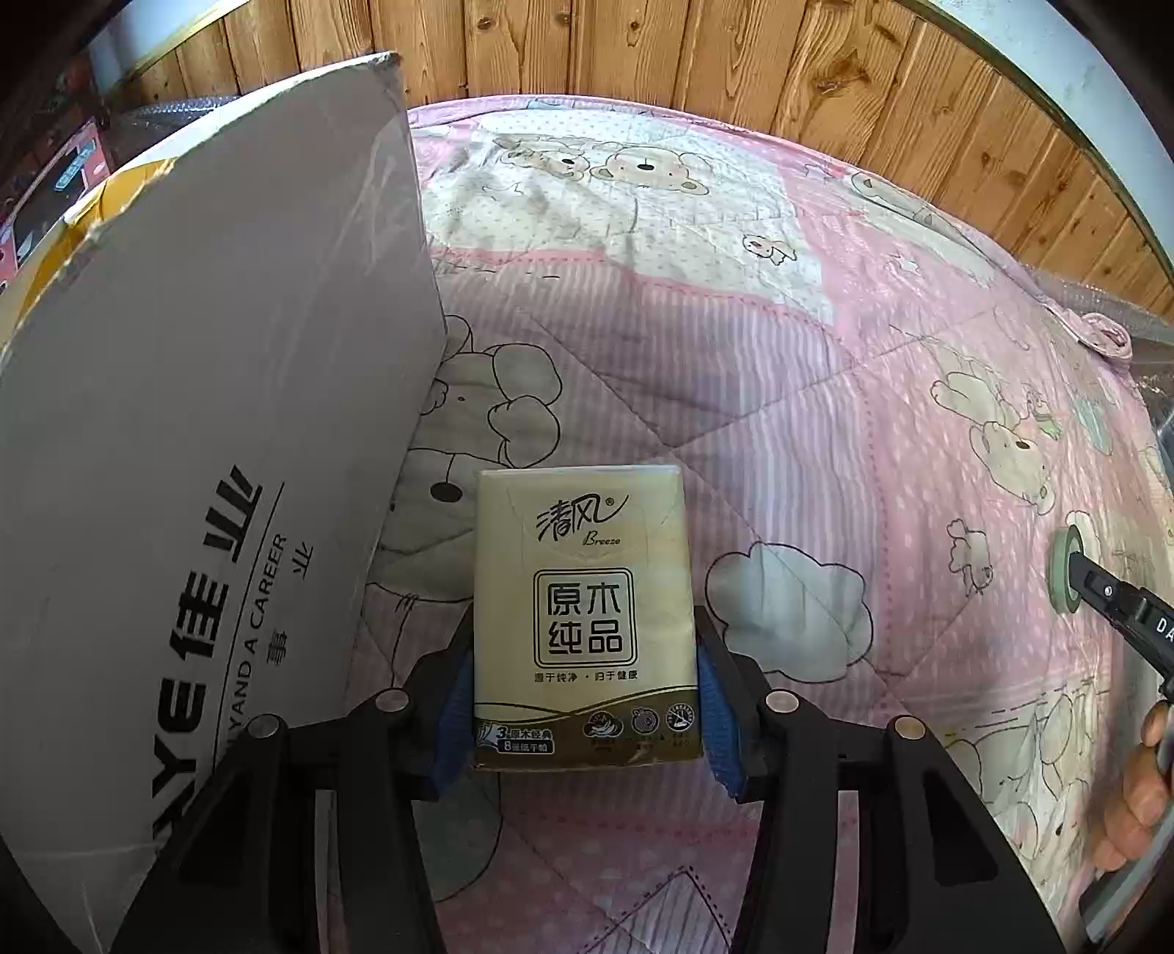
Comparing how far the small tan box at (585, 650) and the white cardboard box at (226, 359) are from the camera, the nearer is the white cardboard box.
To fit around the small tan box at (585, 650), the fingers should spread 5.0 centimetres.
